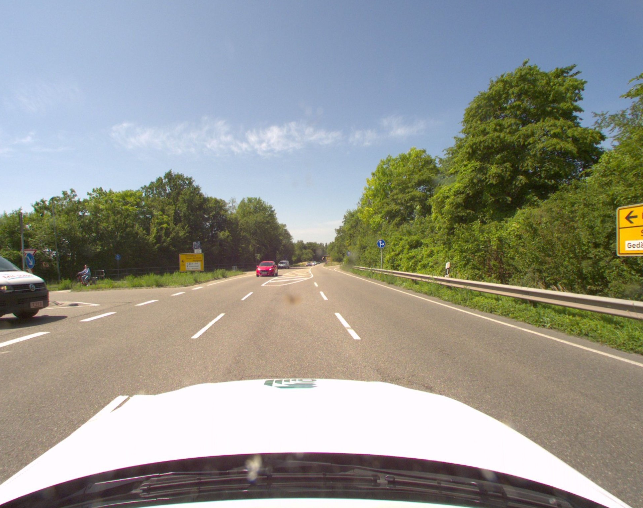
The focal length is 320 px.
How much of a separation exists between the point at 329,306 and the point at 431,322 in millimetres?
3297

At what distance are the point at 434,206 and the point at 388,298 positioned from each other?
8.74 meters

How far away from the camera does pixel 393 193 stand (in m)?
31.2

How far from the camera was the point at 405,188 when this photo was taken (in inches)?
1238

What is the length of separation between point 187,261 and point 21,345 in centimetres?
2029

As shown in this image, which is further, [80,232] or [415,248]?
[80,232]

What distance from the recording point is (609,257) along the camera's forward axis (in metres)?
9.32

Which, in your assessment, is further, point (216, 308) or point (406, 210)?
point (406, 210)

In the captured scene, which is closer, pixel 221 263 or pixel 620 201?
pixel 620 201

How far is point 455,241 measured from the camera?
60.5 ft

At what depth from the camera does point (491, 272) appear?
44.9 feet

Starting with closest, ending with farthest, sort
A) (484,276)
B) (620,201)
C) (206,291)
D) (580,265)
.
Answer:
(620,201), (580,265), (484,276), (206,291)

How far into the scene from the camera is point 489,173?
1582 cm

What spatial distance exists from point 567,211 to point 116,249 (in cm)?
4039

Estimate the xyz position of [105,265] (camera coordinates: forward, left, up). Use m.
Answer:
(31.70, 22.98, -1.24)

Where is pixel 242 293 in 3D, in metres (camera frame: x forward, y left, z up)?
(14.01, 3.58, -1.75)

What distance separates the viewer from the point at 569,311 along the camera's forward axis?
7.53 m

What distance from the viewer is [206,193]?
49897 mm

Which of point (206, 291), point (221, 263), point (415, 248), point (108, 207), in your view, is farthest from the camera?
point (221, 263)

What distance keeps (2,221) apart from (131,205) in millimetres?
12947

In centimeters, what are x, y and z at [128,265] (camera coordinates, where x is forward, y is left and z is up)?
(3429, 2200, -131)

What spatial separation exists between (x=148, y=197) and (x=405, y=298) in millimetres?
43699

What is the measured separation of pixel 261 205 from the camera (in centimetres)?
6947
